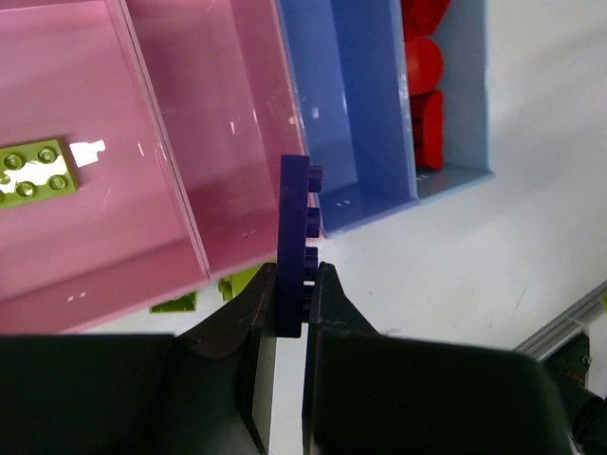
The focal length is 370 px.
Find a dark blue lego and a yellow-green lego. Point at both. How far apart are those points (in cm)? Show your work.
Dark blue lego: at (300, 177), depth ~ 12.4 cm
Yellow-green lego: at (36, 174), depth ~ 21.1 cm
Offset in the image plane ~ 15.2 cm
Depth offset = 21.1 - 12.4 = 8.7 cm
Distance = sqrt(offset in the image plane**2 + depth offset**2) = sqrt(15.2**2 + 8.7**2) = 17.5 cm
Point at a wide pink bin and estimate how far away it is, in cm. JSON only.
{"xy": [106, 250], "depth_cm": 25.2}
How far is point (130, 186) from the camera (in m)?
0.25
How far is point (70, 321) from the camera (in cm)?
19.4
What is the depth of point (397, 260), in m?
0.36
